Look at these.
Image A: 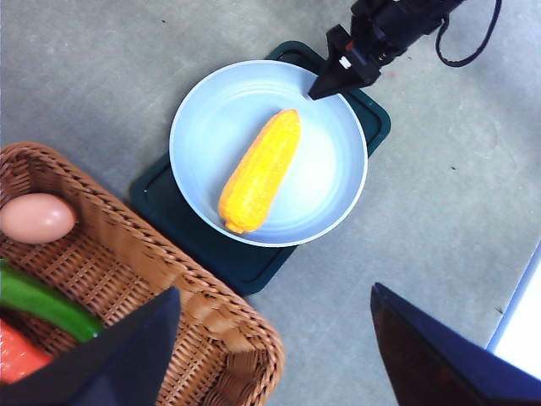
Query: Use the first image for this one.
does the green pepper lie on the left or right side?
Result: left
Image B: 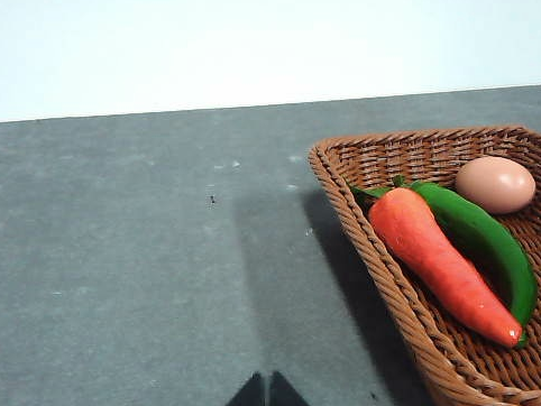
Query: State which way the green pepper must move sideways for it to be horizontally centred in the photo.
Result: left
